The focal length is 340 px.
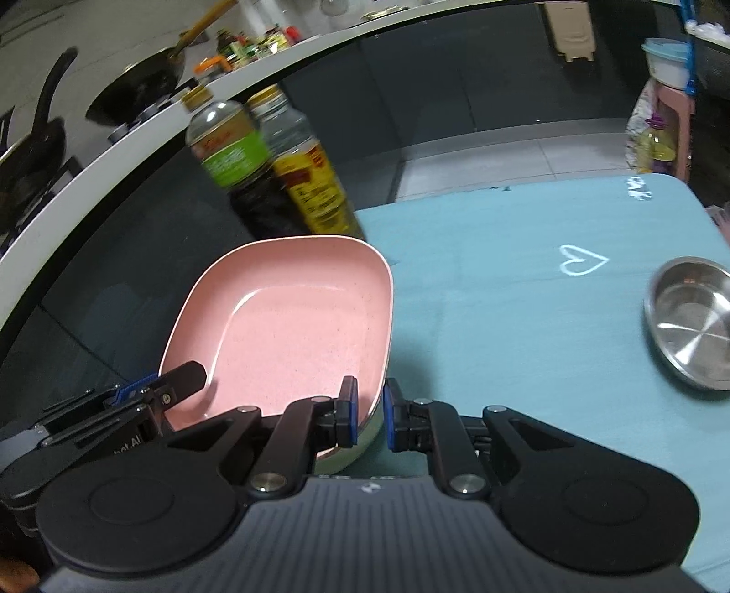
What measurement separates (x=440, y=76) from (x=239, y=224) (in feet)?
4.006

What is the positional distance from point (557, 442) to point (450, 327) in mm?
214

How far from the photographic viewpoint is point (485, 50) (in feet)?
3.564

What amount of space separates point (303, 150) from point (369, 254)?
0.186 meters

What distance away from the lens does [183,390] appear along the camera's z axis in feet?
0.549

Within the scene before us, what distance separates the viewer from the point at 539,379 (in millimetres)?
218

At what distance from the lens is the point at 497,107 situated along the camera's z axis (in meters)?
1.289

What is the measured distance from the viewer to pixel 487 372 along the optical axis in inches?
9.44

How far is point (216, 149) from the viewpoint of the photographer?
30.3 cm

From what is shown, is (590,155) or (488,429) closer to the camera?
(488,429)

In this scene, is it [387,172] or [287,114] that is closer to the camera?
[287,114]

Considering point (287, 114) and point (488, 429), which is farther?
point (287, 114)

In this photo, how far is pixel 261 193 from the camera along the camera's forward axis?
0.357 meters

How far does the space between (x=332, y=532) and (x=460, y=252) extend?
0.317 metres

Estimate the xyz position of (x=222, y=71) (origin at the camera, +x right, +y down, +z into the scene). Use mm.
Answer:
(-526, -837, 933)

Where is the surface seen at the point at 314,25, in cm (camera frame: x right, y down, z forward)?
(-31.6, -162.8, 147.9)

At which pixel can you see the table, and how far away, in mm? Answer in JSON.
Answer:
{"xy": [502, 319], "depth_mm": 263}

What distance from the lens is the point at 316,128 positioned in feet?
2.755
